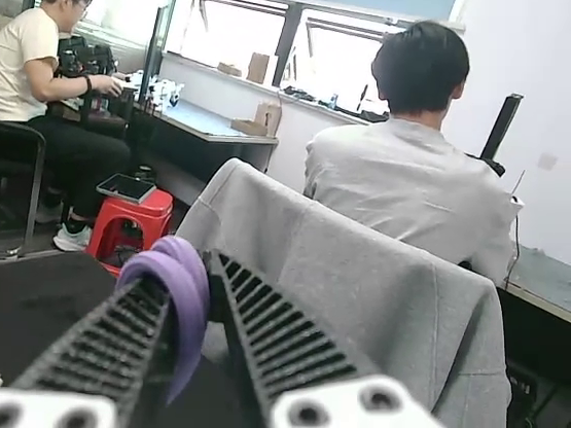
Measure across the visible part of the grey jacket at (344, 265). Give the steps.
Real size ≈ 53.8 cm
Opposite edges: (216, 174), (508, 382)
Apparent size = √((508 - 216)² + (382 - 174)²) = 359 px
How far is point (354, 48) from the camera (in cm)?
230.0
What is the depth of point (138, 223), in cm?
202.0
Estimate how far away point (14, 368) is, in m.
0.554
